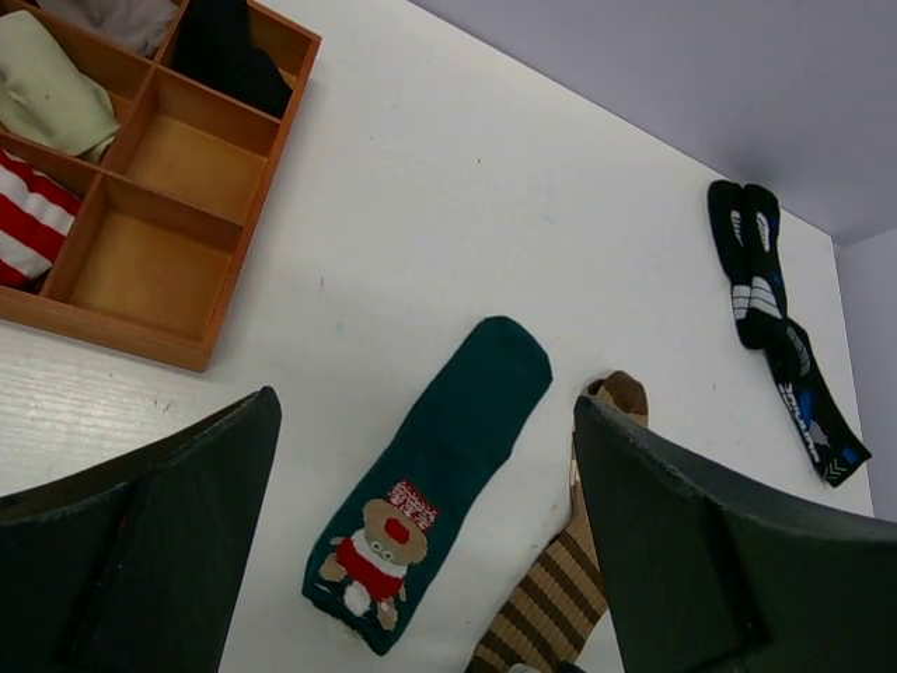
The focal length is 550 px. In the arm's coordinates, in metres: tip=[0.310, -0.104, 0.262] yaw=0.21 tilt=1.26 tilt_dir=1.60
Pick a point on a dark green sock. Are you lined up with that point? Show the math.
Dark green sock: at (449, 463)
Going straight down, the gripper lands at: (250, 475)
Error right in the picture ~ 0.141 m
Error up in the picture ~ 0.016 m
Picture right, in the arm's axes = (cos(yaw), sin(yaw)) = (cos(0.21), sin(0.21)) = (0.978, 0.208)
Picture up, in the arm's axes = (-sin(yaw), cos(yaw)) = (-0.208, 0.978)
Move = error right * picture right + error up * picture up = 0.141 * (0.978, 0.208) + 0.016 * (-0.208, 0.978) = (0.135, 0.045) m
Target = tip + move = (0.310, -0.104) + (0.135, 0.045) = (0.445, -0.059) m
Distance to move = sqrt(0.135**2 + 0.045**2) = 0.142 m
Lined up (within 0.02 m)? 0.142 >= 0.02, so no
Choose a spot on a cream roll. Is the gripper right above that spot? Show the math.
Cream roll: at (49, 91)
Going straight down, the gripper lands at: (250, 475)
Error right in the picture ~ -0.149 m
Error up in the picture ~ 0.204 m
Picture right, in the arm's axes = (cos(yaw), sin(yaw)) = (cos(0.21), sin(0.21)) = (0.978, 0.208)
Picture up, in the arm's axes = (-sin(yaw), cos(yaw)) = (-0.208, 0.978)
Move = error right * picture right + error up * picture up = -0.149 * (0.978, 0.208) + 0.204 * (-0.208, 0.978) = (-0.188, 0.169) m
Target = tip + move = (0.310, -0.104) + (-0.188, 0.169) = (0.122, 0.065) m
Distance to move = sqrt((-0.188)**2 + 0.169**2) = 0.253 m
Lined up (within 0.02 m)? 0.253 >= 0.02, so no
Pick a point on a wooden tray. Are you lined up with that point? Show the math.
Wooden tray: at (126, 325)
Going straight down, the gripper lands at: (250, 475)
Error right in the picture ~ -0.085 m
Error up in the picture ~ 0.072 m
Picture right, in the arm's axes = (cos(yaw), sin(yaw)) = (cos(0.21), sin(0.21)) = (0.978, 0.208)
Picture up, in the arm's axes = (-sin(yaw), cos(yaw)) = (-0.208, 0.978)
Move = error right * picture right + error up * picture up = -0.085 * (0.978, 0.208) + 0.072 * (-0.208, 0.978) = (-0.098, 0.053) m
Target = tip + move = (0.310, -0.104) + (-0.098, 0.053) = (0.212, -0.051) m
Distance to move = sqrt((-0.098)**2 + 0.053**2) = 0.111 m
Lined up (within 0.02 m)? 0.111 >= 0.02, so no
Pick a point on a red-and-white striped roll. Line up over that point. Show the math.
Red-and-white striped roll: at (28, 232)
Going straight down, the gripper lands at: (250, 475)
Error right in the picture ~ -0.141 m
Error up in the picture ~ 0.117 m
Picture right, in the arm's axes = (cos(yaw), sin(yaw)) = (cos(0.21), sin(0.21)) = (0.978, 0.208)
Picture up, in the arm's axes = (-sin(yaw), cos(yaw)) = (-0.208, 0.978)
Move = error right * picture right + error up * picture up = -0.141 * (0.978, 0.208) + 0.117 * (-0.208, 0.978) = (-0.162, 0.085) m
Target = tip + move = (0.310, -0.104) + (-0.162, 0.085) = (0.148, -0.019) m
Distance to move = sqrt((-0.162)**2 + 0.085**2) = 0.183 m
Already lined up (within 0.02 m)? 0.183 >= 0.02, so no
